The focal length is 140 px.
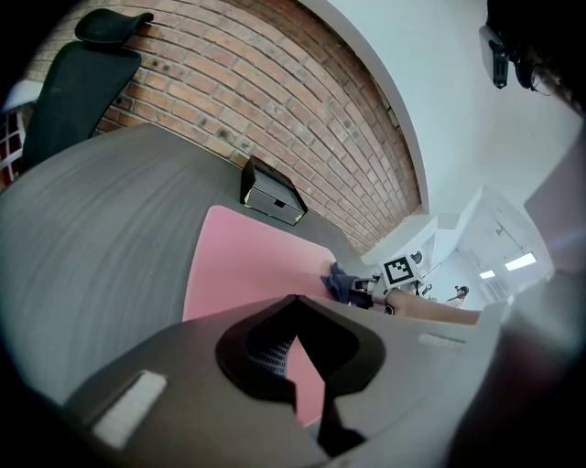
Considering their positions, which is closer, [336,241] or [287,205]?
[287,205]

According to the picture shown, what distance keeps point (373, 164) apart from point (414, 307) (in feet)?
2.448

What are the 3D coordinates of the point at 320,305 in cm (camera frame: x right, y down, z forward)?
(1.7, 5.3, 8.9)

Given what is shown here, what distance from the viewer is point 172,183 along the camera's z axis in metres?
0.227

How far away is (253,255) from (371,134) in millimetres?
764

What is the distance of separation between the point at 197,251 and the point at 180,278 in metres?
0.050

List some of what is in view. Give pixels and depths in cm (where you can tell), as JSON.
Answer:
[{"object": "black box", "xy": [270, 192], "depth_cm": 38.2}, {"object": "black office chair", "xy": [92, 55]}, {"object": "cloth", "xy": [336, 283], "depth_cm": 34.8}]

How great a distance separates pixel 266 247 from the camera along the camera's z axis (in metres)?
0.302

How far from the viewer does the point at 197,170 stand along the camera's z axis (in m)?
0.317

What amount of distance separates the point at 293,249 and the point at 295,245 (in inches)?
1.00

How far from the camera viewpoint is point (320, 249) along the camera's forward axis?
48.6 centimetres

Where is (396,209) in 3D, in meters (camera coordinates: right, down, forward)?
(0.851, -0.182, 1.011)

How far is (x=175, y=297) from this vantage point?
12.2cm

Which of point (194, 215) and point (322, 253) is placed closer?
point (194, 215)

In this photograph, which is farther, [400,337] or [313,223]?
[313,223]

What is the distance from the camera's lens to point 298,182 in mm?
651

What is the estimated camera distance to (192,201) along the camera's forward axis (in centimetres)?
23.9

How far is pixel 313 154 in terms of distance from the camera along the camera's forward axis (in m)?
0.573
